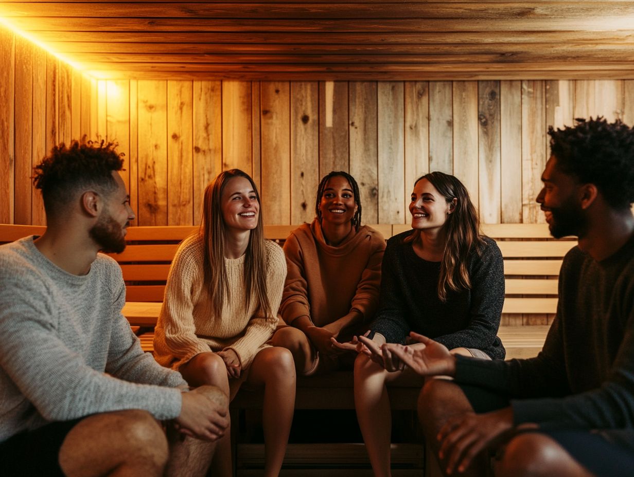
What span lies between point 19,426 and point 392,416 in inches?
70.0

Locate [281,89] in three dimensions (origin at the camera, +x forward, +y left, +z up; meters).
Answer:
(3.38, 0.23, 0.98)

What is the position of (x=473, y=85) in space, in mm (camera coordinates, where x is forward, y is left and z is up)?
(3396, -1033, 1013)

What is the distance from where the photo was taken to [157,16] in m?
2.37

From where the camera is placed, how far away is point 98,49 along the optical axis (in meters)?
2.82

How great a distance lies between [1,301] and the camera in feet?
3.82

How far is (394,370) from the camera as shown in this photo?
6.08ft

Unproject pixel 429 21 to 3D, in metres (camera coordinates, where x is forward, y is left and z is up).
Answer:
(2.47, -0.54, 1.04)

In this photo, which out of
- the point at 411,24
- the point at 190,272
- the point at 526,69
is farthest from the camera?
the point at 526,69

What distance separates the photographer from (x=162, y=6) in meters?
2.28

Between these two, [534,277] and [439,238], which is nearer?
[439,238]

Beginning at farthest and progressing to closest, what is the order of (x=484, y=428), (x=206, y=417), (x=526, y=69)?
(x=526, y=69)
(x=206, y=417)
(x=484, y=428)

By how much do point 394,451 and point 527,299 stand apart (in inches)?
66.2

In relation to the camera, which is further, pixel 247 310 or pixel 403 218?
pixel 403 218

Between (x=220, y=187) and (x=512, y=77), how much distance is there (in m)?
2.20

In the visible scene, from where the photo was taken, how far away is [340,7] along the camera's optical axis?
2.29 meters

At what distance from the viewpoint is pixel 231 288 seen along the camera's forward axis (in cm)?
209

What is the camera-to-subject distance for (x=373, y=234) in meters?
2.55

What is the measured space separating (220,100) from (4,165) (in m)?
1.39

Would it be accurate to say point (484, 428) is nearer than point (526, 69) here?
Yes

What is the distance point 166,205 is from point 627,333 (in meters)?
2.89

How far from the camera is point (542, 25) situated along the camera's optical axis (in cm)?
252

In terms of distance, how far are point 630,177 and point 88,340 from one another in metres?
1.48
